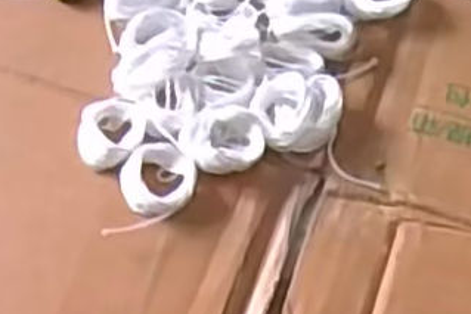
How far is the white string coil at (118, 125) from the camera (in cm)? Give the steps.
Edge pixels: (111, 97), (111, 169)
True span ≈ 2.8 cm
Apparent span = 169 - 97 = 72 px
Focal length ≈ 1010 px
Depth = focal length * true span / apparent span = 1010 * 2.8 / 72 = 39.3 cm
